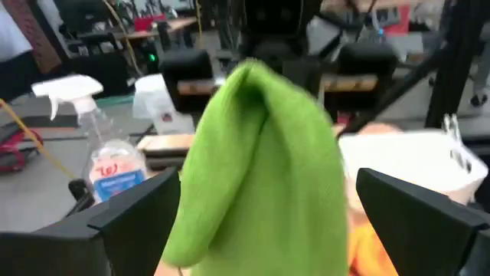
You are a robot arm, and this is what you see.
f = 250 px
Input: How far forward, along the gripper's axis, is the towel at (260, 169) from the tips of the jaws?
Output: 0.9 inches
